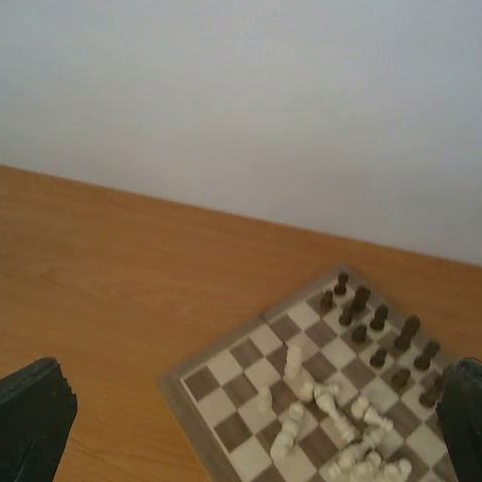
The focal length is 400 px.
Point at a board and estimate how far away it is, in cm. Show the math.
Location: (211, 391)
Edges: (167, 374), (439, 374)
Size in pixels = 439 - 167 = 272 px
Physical size ≈ 30.7 cm
Depth = focal length * physical size / size in pixels = 400 * 30.7 / 272 = 45.1 cm
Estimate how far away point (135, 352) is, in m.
0.479
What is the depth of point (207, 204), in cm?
65.0
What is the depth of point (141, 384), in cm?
45.2
